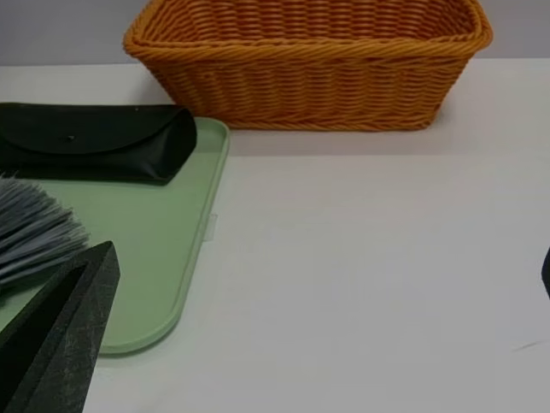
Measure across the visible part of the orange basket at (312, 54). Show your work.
True span ≈ 26.5 cm
Edges: (126, 52), (478, 52)
Span in pixels = 478 - 126 = 352 px
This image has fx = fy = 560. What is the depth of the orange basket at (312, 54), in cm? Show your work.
Depth = focal length · true span / span in pixels = 560 · 26.5 / 352 = 42.2 cm
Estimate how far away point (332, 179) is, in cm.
43.3
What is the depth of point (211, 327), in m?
0.33
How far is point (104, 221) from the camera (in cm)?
40.4
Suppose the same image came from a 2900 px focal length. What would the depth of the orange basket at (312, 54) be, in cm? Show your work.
Depth = focal length · true span / span in pixels = 2900 · 26.5 / 352 = 218.3 cm
